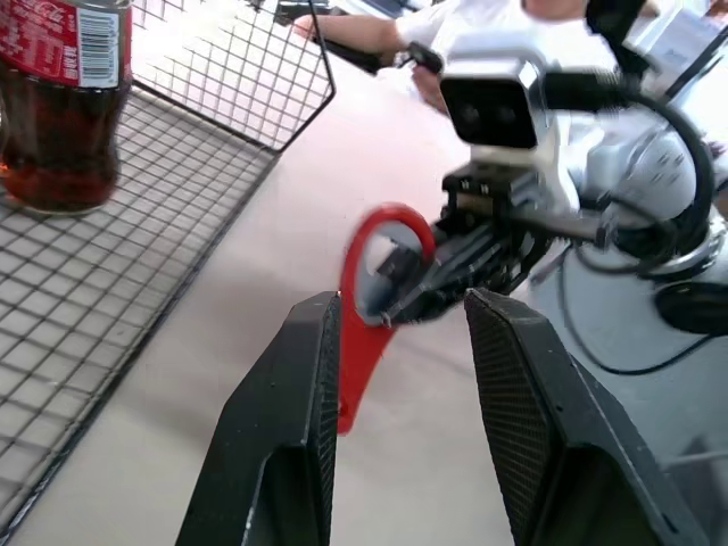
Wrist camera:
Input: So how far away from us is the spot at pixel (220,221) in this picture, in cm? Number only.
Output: 28.0
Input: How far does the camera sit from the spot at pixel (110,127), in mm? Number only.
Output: 219
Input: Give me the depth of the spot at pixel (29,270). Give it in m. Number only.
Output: 0.200
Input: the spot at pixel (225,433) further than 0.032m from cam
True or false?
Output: true
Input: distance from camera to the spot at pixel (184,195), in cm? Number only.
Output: 28.2
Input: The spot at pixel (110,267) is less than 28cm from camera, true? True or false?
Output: true
